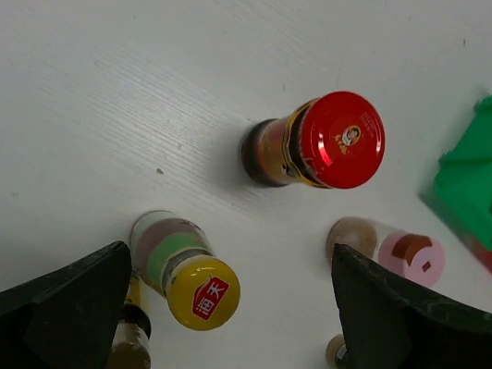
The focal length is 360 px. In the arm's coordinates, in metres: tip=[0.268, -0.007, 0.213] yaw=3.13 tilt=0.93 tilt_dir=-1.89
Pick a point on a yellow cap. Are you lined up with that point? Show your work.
Yellow cap: pixel (203, 291)
Where the gripper would land, going straight down: (194, 237)
Offset right in the image: about -0.007 m, ignoring height (the point only appears right of the landing spot because of the viewpoint)
Offset up in the image: about -0.019 m
Image right, in the arm's axes = (cos(yaw), sin(yaw)) = (cos(3.13), sin(3.13)) = (-1.000, 0.012)
Image up, in the arm's axes = (-sin(yaw), cos(yaw)) = (-0.012, -1.000)
Move = offset right * image right + offset up * image up = -0.007 * (-1.000, 0.012) + (-0.019) * (-0.012, -1.000) = (0.007, 0.019) m
Target = tip + move = (0.268, -0.007) + (0.007, 0.019) = (0.275, 0.012) m
Length of the move = sqrt(0.007^2 + 0.019^2) = 0.02025 m
Lined up (within 0.02 m)? 0.02025 >= 0.02, so no
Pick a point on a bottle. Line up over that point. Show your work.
Bottle: pixel (412, 256)
Where the gripper would land, going straight down: (194, 237)
Offset right in the image: about 0.195 m
Offset up in the image: about -0.025 m
Image right, in the arm's axes = (cos(yaw), sin(yaw)) = (cos(3.13), sin(3.13)) = (-1.000, 0.012)
Image up, in the arm's axes = (-sin(yaw), cos(yaw)) = (-0.012, -1.000)
Move = offset right * image right + offset up * image up = 0.195 * (-1.000, 0.012) + (-0.025) * (-0.012, -1.000) = (-0.195, 0.027) m
Target = tip + move = (0.268, -0.007) + (-0.195, 0.027) = (0.073, 0.020) m
Length of the move = sqrt((-0.195)^2 + 0.027^2) = 0.197 m
Lined up before the move (within 0.02 m)? 0.197 >= 0.02, so no
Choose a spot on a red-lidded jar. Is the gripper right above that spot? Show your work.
Red-lidded jar: pixel (328, 145)
Where the gripper would land, going straight down: (194, 237)
Offset right in the image: about 0.089 m
Offset up in the image: about 0.057 m
Image right, in the arm's axes = (cos(yaw), sin(yaw)) = (cos(3.13), sin(3.13)) = (-1.000, 0.012)
Image up, in the arm's axes = (-sin(yaw), cos(yaw)) = (-0.012, -1.000)
Move = offset right * image right + offset up * image up = 0.089 * (-1.000, 0.012) + 0.057 * (-0.012, -1.000) = (-0.090, -0.056) m
Target = tip + move = (0.268, -0.007) + (-0.090, -0.056) = (0.178, -0.063) m
Length of the move = sqrt((-0.090)^2 + (-0.056)^2) = 0.106 m
Lined up (within 0.02 m)? 0.106 >= 0.02, so no
